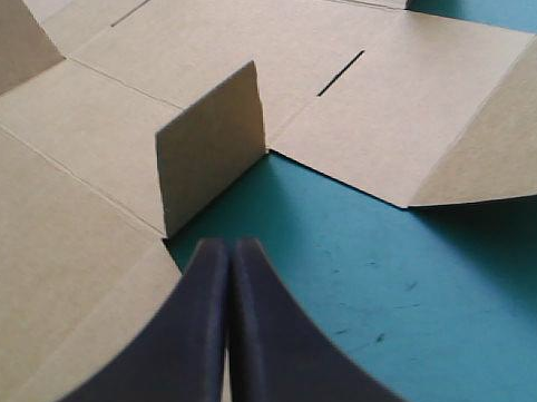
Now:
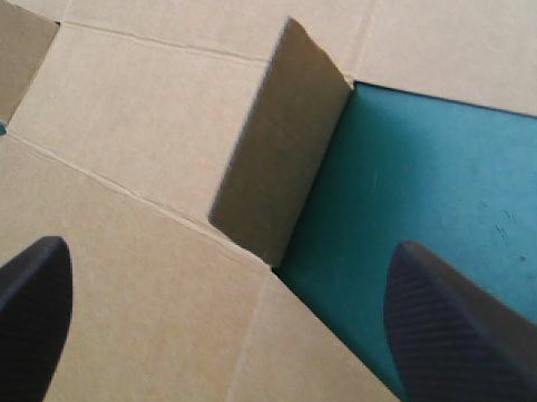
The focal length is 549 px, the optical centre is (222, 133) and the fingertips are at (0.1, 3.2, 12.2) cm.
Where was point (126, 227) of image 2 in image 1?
[54, 194]
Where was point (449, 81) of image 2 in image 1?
[329, 165]
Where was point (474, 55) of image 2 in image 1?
[349, 155]
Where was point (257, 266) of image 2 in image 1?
[152, 236]
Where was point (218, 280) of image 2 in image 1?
[116, 240]
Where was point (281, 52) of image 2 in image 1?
[234, 78]
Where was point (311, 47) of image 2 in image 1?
[254, 91]
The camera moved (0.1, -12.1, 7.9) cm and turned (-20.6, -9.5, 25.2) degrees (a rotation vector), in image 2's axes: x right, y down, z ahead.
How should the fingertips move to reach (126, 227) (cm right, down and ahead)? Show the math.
In image 1: (54, 194)
Lens distortion: small
Corrected for the turn = (54, 194) rotated by (20.6, 9.5, -25.2) degrees = (145, 46)
Parallax in y = 46 - 227 = -181 px
Pixels from centre = 46 - 133 = -87 px
Depth = (focal length · move down - pixels from centre · move ahead) / parallax = (549 · (-12.1) - (-87) · 7.9) / (-181) = (-6642.9 - (-687.3)) / (-181) = -5955.6 / (-181) = 32.9 cm
Right of the camera = (x - centre x) · depth / focal length = (126 - 222) · 32.9 / 549 = -5.8 cm
Down from the camera = (y - centre y) · depth / focal length = (227 - 133) · 32.9 / 549 = 5.6 cm
From the fingertips = (right, down, depth) - fingertips = (-5.8, 5.6, 32.9) - (0.1, 3.2, 12.2) = (-5.9, 2.4, 20.7) cm
Between the fingers? no
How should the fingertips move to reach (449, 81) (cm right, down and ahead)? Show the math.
In image 1: (329, 165)
Lens distortion: small
Corrected for the turn = (329, 165) rotated by (20.6, 9.5, -25.2) degrees = (393, -112)
Parallax in y = -112 - 81 = -193 px
Pixels from centre = -112 - 133 = -245 px
Depth = (focal length · move down - pixels from centre · move ahead) / parallax = (549 · (-12.1) - (-245) · 7.9) / (-193) = (-6642.9 - (-1935.5)) / (-193) = -4707.4 / (-193) = 24.4 cm
Right of the camera = (x - centre x) · depth / focal length = (449 - 222) · 24.4 / 549 = 10.1 cm
Down from the camera = (y - centre y) · depth / focal length = (81 - 133) · 24.4 / 549 = -2.3 cm
From the fingertips = (right, down, depth) - fingertips = (10.1, -2.3, 24.4) - (0.1, 3.2, 12.2) = (10.0, -5.5, 12.2) cm
Between the fingers? no
